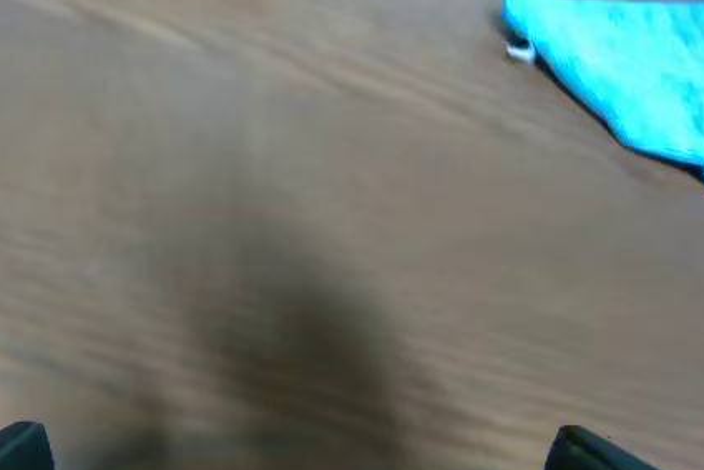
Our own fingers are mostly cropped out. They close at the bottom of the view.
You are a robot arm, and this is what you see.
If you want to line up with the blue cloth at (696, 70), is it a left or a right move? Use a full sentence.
Measured against the claw, the blue cloth lies right.
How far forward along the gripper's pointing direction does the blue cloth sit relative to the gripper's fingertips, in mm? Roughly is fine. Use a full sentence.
The remaining forward travel before the fingers are even with the blue cloth is 338mm.
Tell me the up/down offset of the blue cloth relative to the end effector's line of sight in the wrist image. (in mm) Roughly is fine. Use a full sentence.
In the wrist camera image, the vertical offset of the blue cloth from the gripper's pointing line is 25mm up.
